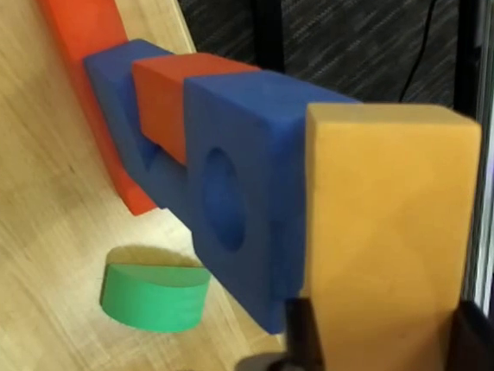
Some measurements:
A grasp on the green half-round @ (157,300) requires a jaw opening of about 4.9 cm.
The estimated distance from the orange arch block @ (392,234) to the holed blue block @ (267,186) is 4.7 cm.
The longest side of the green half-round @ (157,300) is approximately 7.7 cm.
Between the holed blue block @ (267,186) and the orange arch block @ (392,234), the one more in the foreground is the orange arch block.
